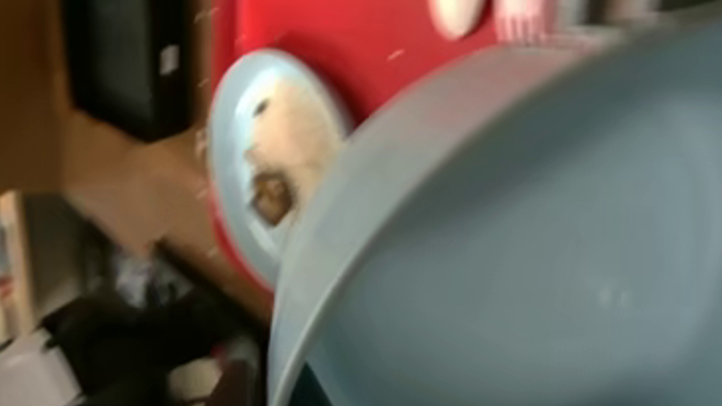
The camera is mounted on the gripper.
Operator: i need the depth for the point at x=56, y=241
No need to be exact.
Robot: 191 cm
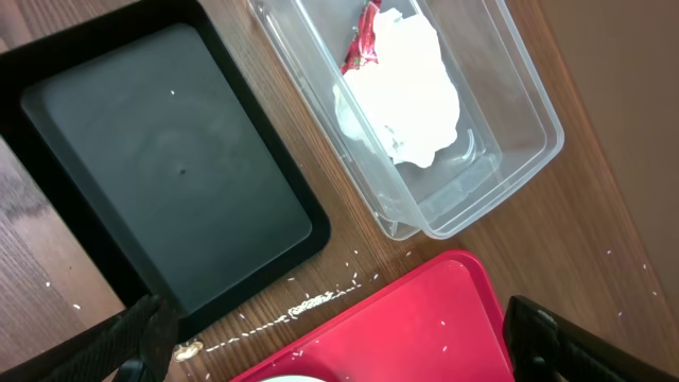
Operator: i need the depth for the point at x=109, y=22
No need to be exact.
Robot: 29 cm
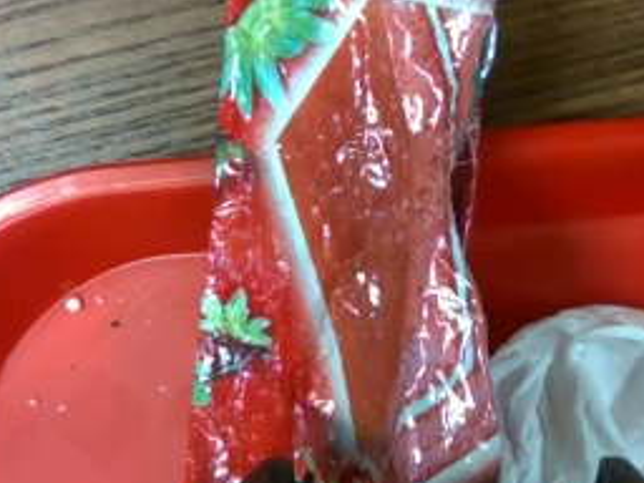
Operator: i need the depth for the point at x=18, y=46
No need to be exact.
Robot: 13 cm
